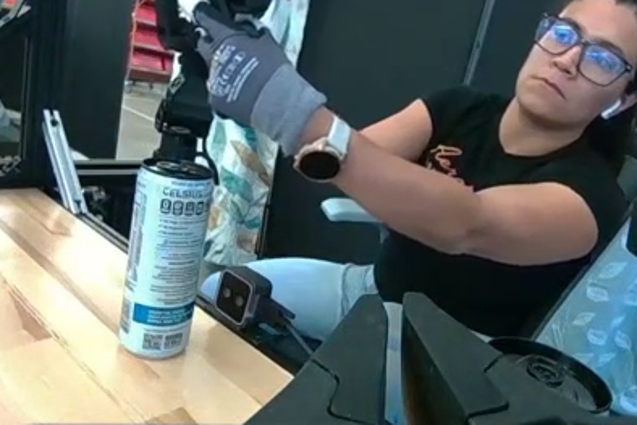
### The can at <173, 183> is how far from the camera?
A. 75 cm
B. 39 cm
B. 39 cm

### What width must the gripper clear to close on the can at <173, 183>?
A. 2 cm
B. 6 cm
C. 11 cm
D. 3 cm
B. 6 cm

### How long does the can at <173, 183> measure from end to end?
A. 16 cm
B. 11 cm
A. 16 cm

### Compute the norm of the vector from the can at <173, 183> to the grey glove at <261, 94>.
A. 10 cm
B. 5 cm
A. 10 cm

